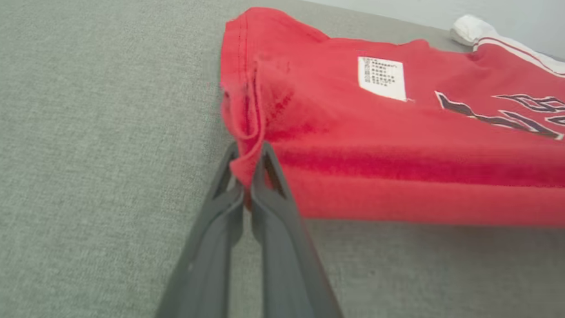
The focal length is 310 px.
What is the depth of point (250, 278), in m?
0.140
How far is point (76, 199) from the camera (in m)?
0.153
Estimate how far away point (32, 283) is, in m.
0.129
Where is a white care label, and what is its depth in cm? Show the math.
Position in the image: (379, 71)
Edge pixels: (358, 74), (404, 81)
Size in pixels = √((404 - 358)² + (81 - 74)²) = 47 px
Real size ≈ 3.5 cm
Depth = focal length · real size / size in pixels = 310 · 3.5 / 47 = 23.1 cm
